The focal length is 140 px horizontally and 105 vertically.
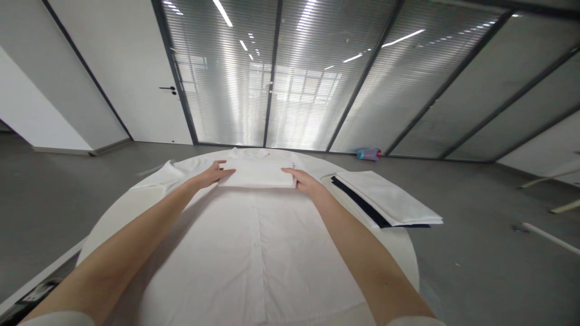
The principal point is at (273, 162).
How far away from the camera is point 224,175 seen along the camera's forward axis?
0.428m

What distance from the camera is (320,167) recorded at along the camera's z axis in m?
0.635

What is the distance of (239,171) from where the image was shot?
448mm

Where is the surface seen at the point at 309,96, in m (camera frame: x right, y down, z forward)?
(1.565, -3.773, 6.169)

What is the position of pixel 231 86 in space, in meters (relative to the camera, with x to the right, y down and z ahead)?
(-0.931, -2.257, 3.185)

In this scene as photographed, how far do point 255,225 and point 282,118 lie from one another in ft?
20.923

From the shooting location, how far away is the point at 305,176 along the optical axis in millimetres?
412

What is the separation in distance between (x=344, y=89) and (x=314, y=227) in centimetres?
578.7

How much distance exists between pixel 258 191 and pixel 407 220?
1.249 feet

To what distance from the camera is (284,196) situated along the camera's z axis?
18.29 inches

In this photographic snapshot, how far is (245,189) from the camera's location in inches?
18.52

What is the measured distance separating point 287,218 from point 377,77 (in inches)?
130.47

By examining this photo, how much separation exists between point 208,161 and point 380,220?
63.8cm

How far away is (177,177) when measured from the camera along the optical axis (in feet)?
1.675

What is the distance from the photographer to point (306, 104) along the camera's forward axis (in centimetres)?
622.2

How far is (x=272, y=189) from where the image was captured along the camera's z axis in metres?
0.490

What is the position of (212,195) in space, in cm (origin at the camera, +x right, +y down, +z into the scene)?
(-18.5, 12.9, 43.7)

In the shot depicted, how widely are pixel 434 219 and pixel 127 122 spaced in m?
3.129

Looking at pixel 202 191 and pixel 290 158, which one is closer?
pixel 202 191
